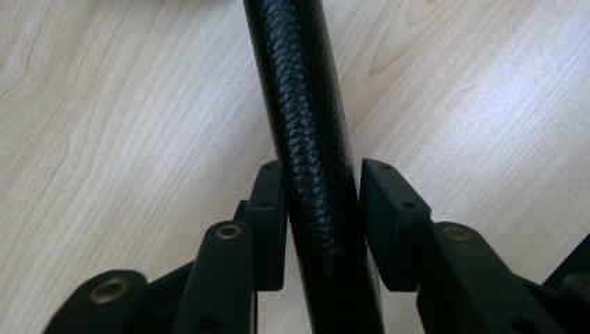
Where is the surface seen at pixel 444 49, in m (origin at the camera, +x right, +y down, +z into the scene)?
(0.080, -0.062, 0.158)

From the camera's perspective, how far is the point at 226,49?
172mm

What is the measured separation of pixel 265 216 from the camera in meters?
0.077

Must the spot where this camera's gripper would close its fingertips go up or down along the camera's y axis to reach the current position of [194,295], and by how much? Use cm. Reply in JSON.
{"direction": "down", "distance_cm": 1.6}

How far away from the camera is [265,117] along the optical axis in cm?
17.2

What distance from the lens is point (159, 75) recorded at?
0.178m

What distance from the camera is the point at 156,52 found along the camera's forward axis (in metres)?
0.177

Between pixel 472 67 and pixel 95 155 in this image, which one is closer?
pixel 472 67

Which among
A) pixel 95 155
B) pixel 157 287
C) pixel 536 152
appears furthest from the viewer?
pixel 95 155

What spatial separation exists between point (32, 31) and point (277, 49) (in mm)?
190

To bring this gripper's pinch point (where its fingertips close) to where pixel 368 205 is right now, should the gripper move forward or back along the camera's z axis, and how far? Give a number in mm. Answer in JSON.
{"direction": "back", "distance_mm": 19}

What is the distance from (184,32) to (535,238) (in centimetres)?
22.5

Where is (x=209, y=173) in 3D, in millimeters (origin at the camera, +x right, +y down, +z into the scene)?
(-50, 4, 179)

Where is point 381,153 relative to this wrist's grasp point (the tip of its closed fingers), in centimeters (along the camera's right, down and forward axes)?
(3.8, -1.4, 5.3)

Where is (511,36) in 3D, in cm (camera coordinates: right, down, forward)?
(11.2, -6.7, 15.4)

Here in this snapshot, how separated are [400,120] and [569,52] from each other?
88 millimetres

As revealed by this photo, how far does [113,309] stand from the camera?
5.1 cm

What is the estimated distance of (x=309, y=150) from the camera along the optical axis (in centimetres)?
9.0

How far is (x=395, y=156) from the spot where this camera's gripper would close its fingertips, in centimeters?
7.1

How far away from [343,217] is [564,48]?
15.5 cm

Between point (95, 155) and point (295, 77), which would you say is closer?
point (295, 77)

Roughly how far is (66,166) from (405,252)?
0.208 m

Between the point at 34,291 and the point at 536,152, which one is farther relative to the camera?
the point at 34,291

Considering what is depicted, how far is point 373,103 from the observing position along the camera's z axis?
16.4 cm

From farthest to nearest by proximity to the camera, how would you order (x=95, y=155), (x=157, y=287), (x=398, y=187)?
(x=95, y=155) → (x=398, y=187) → (x=157, y=287)

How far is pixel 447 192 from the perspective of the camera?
0.535 ft

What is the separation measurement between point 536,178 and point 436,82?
73mm
